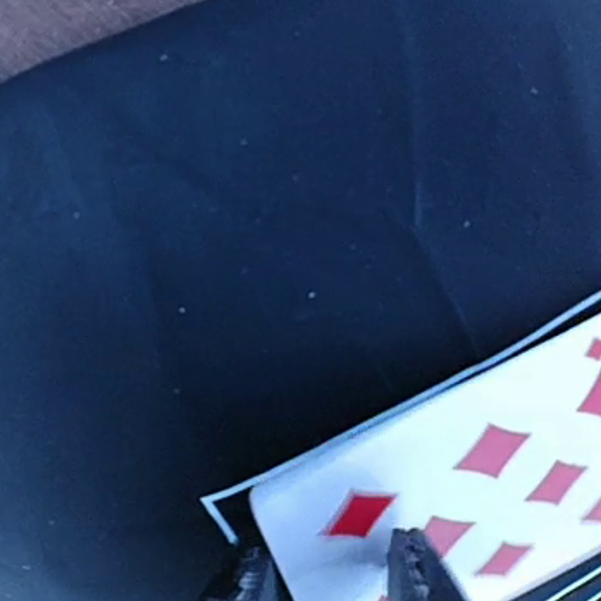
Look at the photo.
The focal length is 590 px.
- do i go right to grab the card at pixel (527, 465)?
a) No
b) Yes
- b
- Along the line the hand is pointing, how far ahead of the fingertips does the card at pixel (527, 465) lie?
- 15 mm
